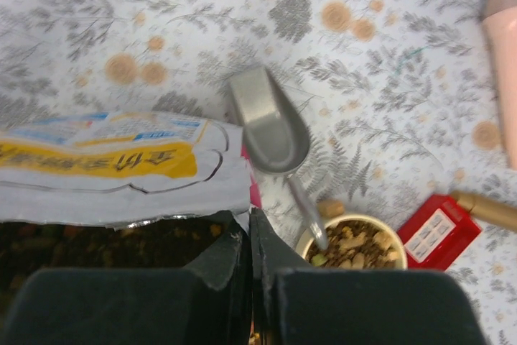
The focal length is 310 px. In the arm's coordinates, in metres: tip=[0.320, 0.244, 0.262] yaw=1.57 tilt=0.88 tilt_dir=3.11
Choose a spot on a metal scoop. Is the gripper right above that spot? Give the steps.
Metal scoop: at (263, 111)
Going straight down, the gripper lands at: (246, 191)
Offset right in the picture: about 0.022 m
Offset up in the picture: about 0.103 m
Picture right, in the arm's axes = (cos(yaw), sin(yaw)) = (cos(1.57), sin(1.57)) = (0.001, 1.000)
Picture up, in the arm's axes = (-sin(yaw), cos(yaw)) = (-1.000, 0.001)
Move = offset right * picture right + offset up * picture up = 0.022 * (0.001, 1.000) + 0.103 * (-1.000, 0.001) = (-0.103, 0.022) m
Goal = tip + move = (0.320, 0.244) + (-0.103, 0.022) = (0.217, 0.266) m
Length of the move = sqrt((-0.103)^2 + 0.022^2) = 0.105 m
Lined up (within 0.02 m)? 0.105 >= 0.02, so no
